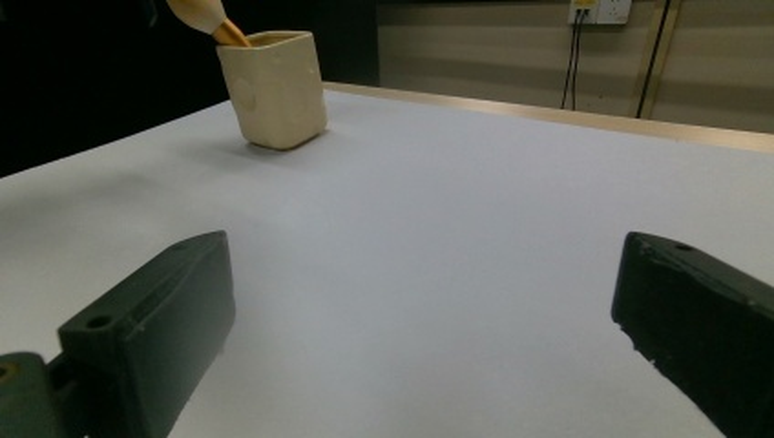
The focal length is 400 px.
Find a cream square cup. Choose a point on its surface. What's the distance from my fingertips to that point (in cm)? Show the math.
Where the fingertips would meet: pixel (417, 241), depth ~ 11.2 cm
Cream square cup: pixel (272, 77), depth ~ 38.8 cm
Ahead = object depth - fingertip depth = 38.8 - 11.2 = 27.6 cm
Right of the fingertips ~ -11.9 cm
Down from the fingertips ~ -14.5 cm
Straight-line distance = sqrt(ahead**2 + right**2 + down**2) = sqrt(27.6**2 + (-11.9)**2 + (-14.5)**2) = 33.4 cm
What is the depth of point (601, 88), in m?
1.33
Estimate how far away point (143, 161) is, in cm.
45.3
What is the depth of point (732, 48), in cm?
112.1
